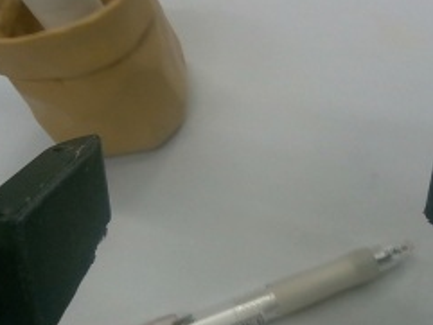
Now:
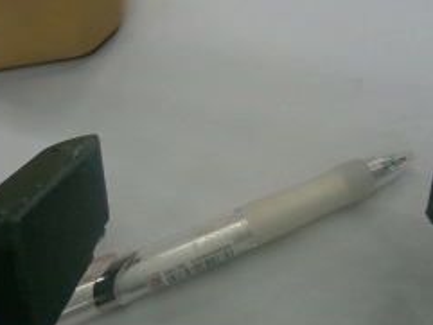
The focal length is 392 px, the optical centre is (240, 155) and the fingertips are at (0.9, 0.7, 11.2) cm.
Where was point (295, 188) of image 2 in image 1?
[314, 270]
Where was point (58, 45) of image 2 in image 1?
[136, 143]
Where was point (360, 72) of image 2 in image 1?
[376, 167]
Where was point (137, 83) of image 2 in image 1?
[194, 173]
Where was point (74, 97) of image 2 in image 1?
[146, 184]
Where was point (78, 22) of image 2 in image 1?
[151, 127]
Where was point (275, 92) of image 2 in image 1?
[304, 183]
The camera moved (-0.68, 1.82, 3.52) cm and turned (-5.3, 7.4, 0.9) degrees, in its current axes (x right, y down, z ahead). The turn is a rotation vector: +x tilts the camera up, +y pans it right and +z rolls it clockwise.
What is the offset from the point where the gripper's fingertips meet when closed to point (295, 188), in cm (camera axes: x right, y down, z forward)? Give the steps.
Match in image 1: (314, 270)
Lens distortion: small
With the camera's turn undone = (314, 270) rotated by (5.3, -7.4, -0.9) degrees = (263, 229)
Shift in y = 229 - 188 = 41 px
Pixels from centre = 229 - 155 = 74 px
Depth = (focal length * move down - pixels from centre * move ahead) / shift = (392 * 1.82 - 74 * 3.52) / 41 = (713.44 - 260.48) / 41 = 452.96 / 41 = 11.0 cm
Right of the camera = (x - centre x) * depth / focal length = (295 - 240) * 11.0 / 392 = 1.5 cm
Down from the camera = (y - centre y) * depth / focal length = (188 - 155) * 11.0 / 392 = 0.9 cm
Offset = (right, down, depth) - fingertips = (1.5, 0.9, 11.0) - (0.9, 0.7, 11.2) = (0.6, 0.2, -0.2) cm
Is that point where the fingertips would close? yes
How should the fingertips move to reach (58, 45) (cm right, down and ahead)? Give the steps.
Match in image 1: (136, 143)
Lens distortion: small
With the camera's turn undone = (136, 143) rotated by (5.3, -7.4, -0.9) degrees = (78, 107)
Shift in y = 107 - 45 = 62 px
Pixels from centre = 107 - 155 = -48 px
Depth = (focal length * move down - pixels from centre * move ahead) / shift = (392 * 1.82 - (-48) * 3.52) / 62 = (713.44 - (-168.96)) / 62 = 882.4 / 62 = 14.2 cm
Right of the camera = (x - centre x) * depth / focal length = (58 - 240) * 14.2 / 392 = -6.6 cm
Down from the camera = (y - centre y) * depth / focal length = (45 - 155) * 14.2 / 392 = -4.0 cm
Offset = (right, down, depth) - fingertips = (-6.6, -4.0, 14.2) - (0.9, 0.7, 11.2) = (-7.5, -4.7, 3.0) cm
Is that point where the fingertips would close? no
